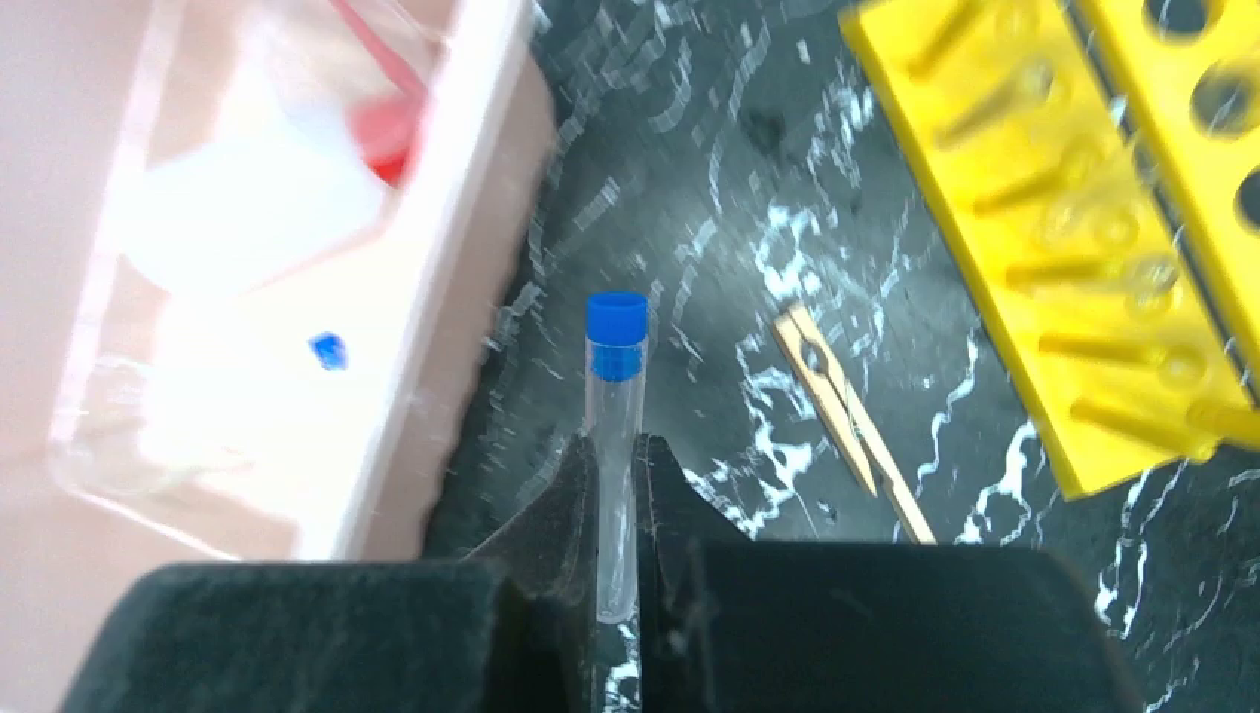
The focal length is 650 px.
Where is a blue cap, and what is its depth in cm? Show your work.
Location: (614, 308)
Endpoints: (617, 291), (617, 381)
Apparent size = 381 - 291 = 90 px
True size ≈ 1.9 cm
Depth = focal length * true size / apparent size = 650 * 1.9 / 90 = 13.7 cm
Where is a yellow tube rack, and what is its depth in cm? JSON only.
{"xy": [1021, 162], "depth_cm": 26.2}
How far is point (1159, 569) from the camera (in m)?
0.286
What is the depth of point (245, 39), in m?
0.315
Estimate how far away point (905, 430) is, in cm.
29.5
